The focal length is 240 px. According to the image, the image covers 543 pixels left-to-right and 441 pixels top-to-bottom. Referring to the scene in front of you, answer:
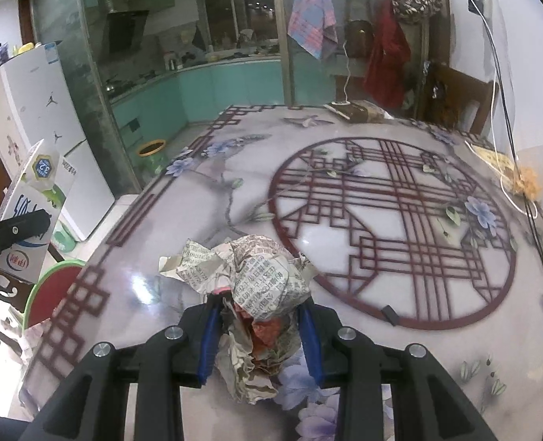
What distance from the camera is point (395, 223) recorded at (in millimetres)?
301

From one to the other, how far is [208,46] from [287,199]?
126.71 inches

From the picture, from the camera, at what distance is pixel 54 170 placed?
14.1 centimetres

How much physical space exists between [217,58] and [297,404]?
3174 millimetres

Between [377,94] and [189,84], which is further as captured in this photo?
[189,84]

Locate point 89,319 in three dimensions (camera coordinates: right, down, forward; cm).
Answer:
(-22.1, 12.0, 21.6)

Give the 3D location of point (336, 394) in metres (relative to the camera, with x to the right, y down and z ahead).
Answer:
(0.057, 0.146, 0.160)

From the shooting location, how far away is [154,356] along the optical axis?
6.0 centimetres

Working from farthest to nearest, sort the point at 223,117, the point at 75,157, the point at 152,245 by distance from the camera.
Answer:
the point at 75,157 > the point at 223,117 > the point at 152,245

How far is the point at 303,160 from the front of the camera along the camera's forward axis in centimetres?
43.3

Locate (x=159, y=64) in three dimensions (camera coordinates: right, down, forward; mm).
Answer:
(-1481, -2143, 2524)

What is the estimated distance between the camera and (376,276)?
244mm

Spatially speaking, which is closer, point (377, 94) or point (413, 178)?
point (413, 178)

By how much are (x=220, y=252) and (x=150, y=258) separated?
21.4cm

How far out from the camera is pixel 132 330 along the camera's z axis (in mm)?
210

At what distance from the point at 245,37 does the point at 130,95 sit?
5.156 feet

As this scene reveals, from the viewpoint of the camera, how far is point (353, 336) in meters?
0.073

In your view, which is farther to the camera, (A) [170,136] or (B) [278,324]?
(A) [170,136]

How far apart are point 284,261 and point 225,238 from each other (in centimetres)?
21.3

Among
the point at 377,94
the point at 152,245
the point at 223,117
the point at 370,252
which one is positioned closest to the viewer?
the point at 370,252

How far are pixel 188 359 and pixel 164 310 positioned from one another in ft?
0.639

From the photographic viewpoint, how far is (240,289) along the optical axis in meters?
0.098

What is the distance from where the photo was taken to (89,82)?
43.80 inches
